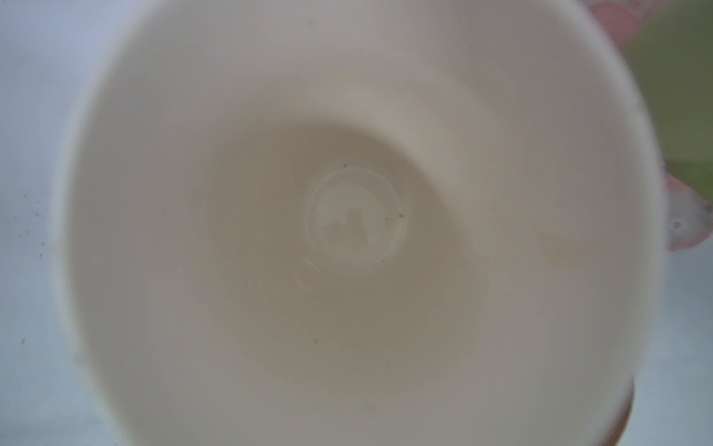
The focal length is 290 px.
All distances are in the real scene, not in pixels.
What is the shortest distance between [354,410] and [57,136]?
7.93 inches

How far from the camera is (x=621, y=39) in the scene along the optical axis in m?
0.151

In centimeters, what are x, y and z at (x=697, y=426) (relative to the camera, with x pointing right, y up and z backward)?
(18.3, -10.1, -16.6)

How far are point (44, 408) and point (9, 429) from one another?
2.3cm

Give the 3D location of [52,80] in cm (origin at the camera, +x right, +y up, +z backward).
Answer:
(-16.6, 7.3, -15.2)

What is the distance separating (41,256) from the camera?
0.519 feet

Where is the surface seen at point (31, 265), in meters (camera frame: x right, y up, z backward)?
(-0.179, -0.022, -0.158)

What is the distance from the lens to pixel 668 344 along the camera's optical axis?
6.44 inches

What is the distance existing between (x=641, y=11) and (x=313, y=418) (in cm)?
23.3

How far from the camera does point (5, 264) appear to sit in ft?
0.519

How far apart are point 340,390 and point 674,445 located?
0.204m

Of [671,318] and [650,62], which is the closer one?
[650,62]

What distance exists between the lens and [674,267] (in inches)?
6.33

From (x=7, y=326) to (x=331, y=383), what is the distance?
0.196 meters

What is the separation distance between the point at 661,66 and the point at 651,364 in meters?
0.143

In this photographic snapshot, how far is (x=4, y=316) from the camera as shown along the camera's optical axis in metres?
0.160

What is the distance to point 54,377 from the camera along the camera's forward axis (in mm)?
162

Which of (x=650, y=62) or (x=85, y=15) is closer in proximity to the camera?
(x=650, y=62)

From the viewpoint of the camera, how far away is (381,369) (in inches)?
3.89

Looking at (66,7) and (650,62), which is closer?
(650,62)

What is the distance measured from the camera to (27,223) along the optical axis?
157 millimetres
